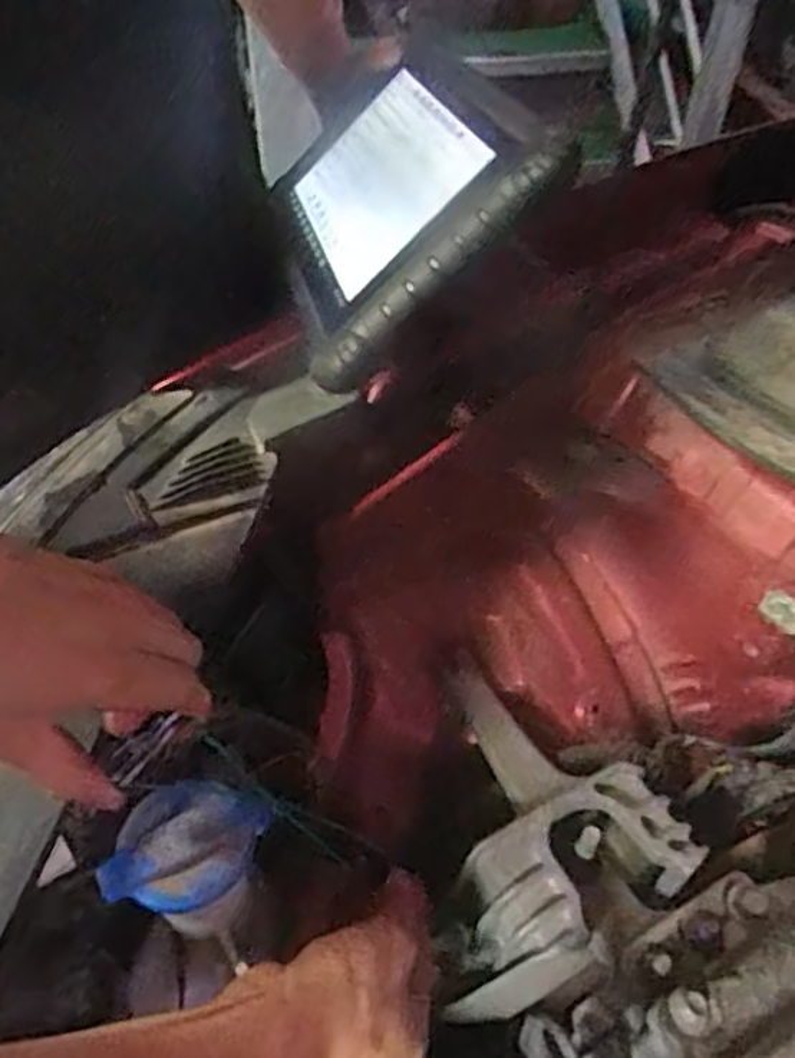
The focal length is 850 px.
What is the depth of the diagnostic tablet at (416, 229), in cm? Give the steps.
Edges: (310, 377), (558, 132)
Actual size: about 20.4 cm
Apparent size = sqrt((558 - 310)^2 + (377 - 132)^2) = 349 px
Distance = focal length * actual size / apparent size = 850 * 20.4 / 349 = 49.7 cm
